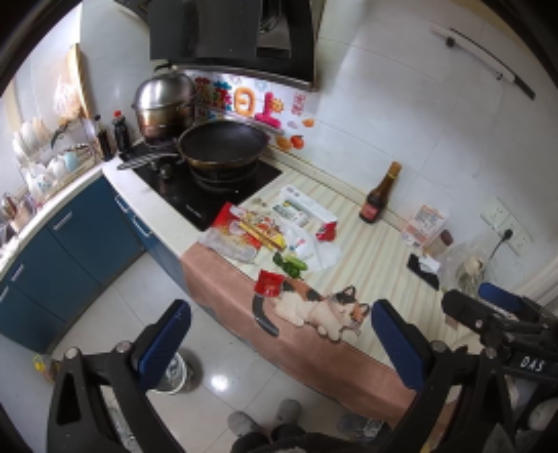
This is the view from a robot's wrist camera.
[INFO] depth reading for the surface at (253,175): 77.6 centimeters
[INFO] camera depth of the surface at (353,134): 62.6 centimeters
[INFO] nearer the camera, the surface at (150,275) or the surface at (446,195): The surface at (446,195)
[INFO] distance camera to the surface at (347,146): 66.7 centimeters
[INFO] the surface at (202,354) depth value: 98.8 centimeters
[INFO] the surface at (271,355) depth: 53.6 centimeters
